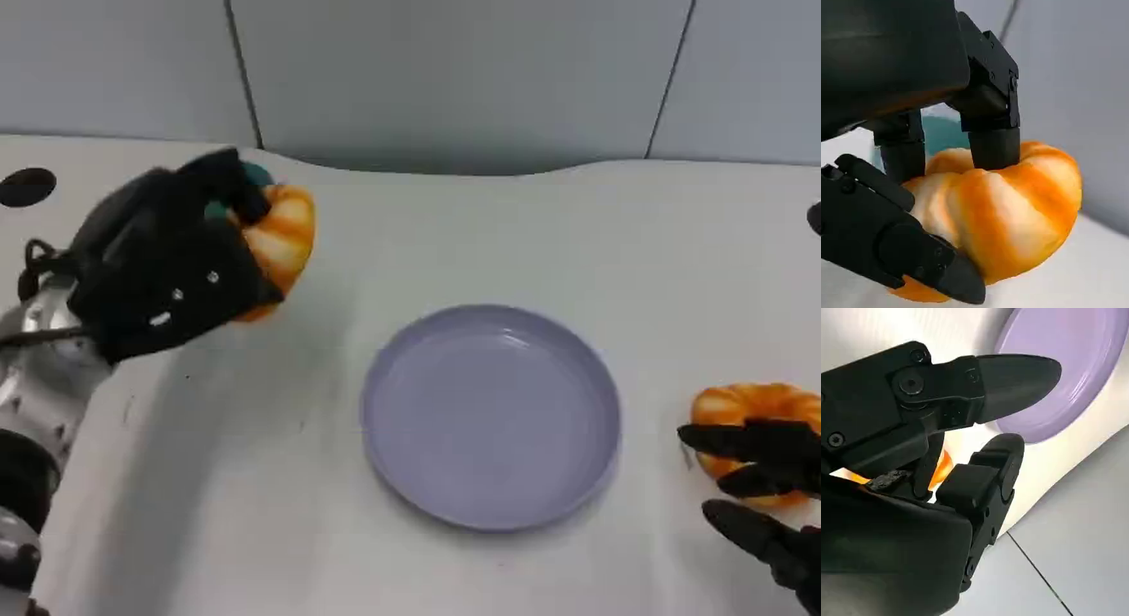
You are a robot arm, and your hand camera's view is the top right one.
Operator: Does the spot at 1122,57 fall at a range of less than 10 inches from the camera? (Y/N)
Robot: N
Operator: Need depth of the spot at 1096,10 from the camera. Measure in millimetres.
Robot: about 335 millimetres
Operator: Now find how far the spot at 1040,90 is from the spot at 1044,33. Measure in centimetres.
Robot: about 7.2 centimetres
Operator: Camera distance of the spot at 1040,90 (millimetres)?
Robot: about 402 millimetres
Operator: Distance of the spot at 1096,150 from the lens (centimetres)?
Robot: about 40.0 centimetres
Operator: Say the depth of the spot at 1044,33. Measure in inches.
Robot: about 14.6 inches
